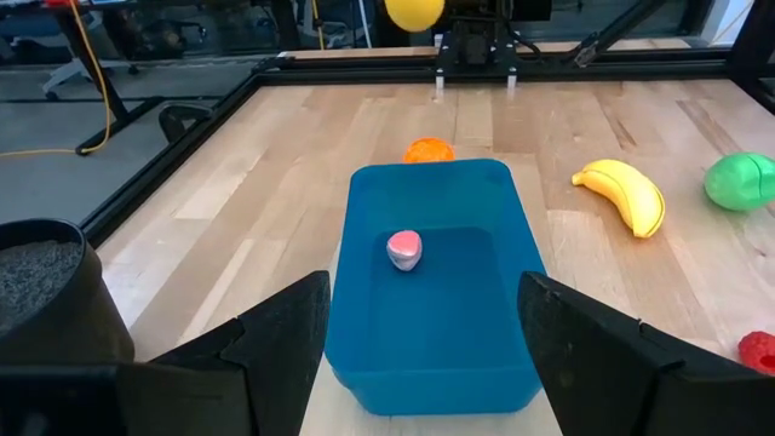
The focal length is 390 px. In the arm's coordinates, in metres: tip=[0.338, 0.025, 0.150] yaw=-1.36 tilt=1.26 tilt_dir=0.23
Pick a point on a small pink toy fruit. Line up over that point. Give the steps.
Small pink toy fruit: pixel (405, 244)
Going straight down, the gripper lands: below the picture
Gap right in the picture: about -0.008 m
Gap up in the picture: about 0.161 m
Picture right, in the arm's axes = (cos(yaw), sin(yaw)) = (cos(-1.36), sin(-1.36)) = (0.209, -0.978)
Picture up, in the arm's axes = (-sin(yaw), cos(yaw)) = (0.978, 0.209)
Move = gap right * picture right + gap up * picture up = -0.008 * (0.209, -0.978) + 0.161 * (0.978, 0.209) = (0.156, 0.041) m
Target = tip + move = (0.338, 0.025) + (0.156, 0.041) = (0.494, 0.066) m
Distance to move = sqrt(0.156^2 + 0.041^2) = 0.161 m
Lined up before the move (within 0.02 m)? 0.161 >= 0.02, so no
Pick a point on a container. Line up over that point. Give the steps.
Container: pixel (429, 356)
Going straight down, the gripper lands: below the picture
Gap right in the picture: about 0.003 m
Gap up in the picture: about 0.078 m
Picture right, in the arm's axes = (cos(yaw), sin(yaw)) = (cos(-1.36), sin(-1.36)) = (0.209, -0.978)
Picture up, in the arm's axes = (-sin(yaw), cos(yaw)) = (0.978, 0.209)
Move = gap right * picture right + gap up * picture up = 0.003 * (0.209, -0.978) + 0.078 * (0.978, 0.209) = (0.077, 0.013) m
Target = tip + move = (0.338, 0.025) + (0.077, 0.013) = (0.415, 0.038) m
Distance to move = sqrt(0.077^2 + 0.013^2) = 0.078 m
Lined up before the move (within 0.02 m)? 0.078 >= 0.02, so no
